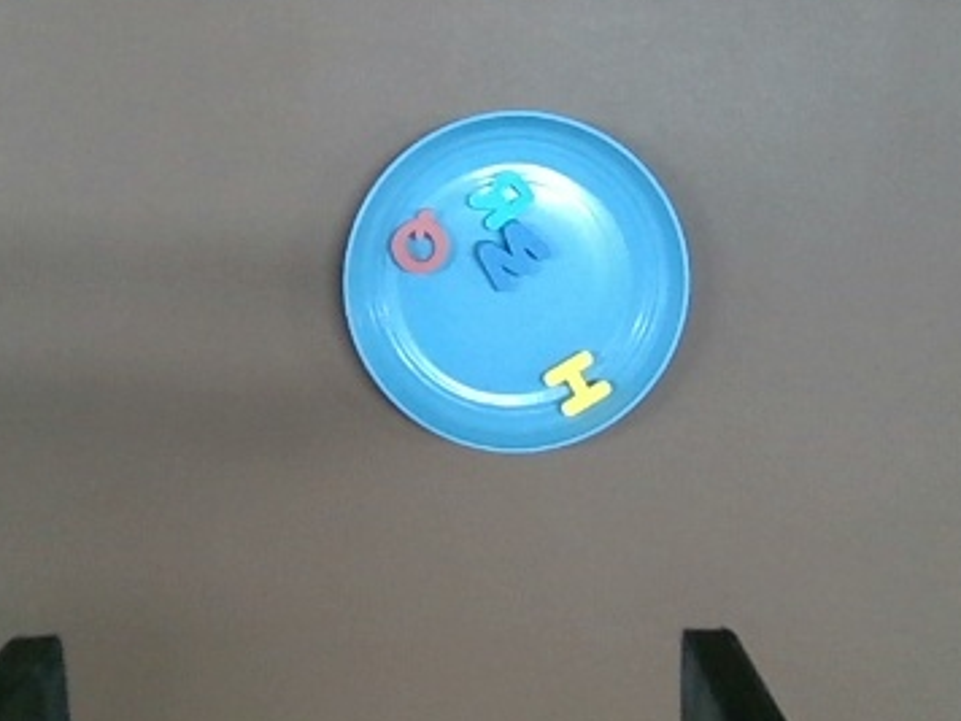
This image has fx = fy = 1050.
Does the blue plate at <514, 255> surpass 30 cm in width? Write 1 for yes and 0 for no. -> 0
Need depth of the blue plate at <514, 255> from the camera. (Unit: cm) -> 61.0 cm
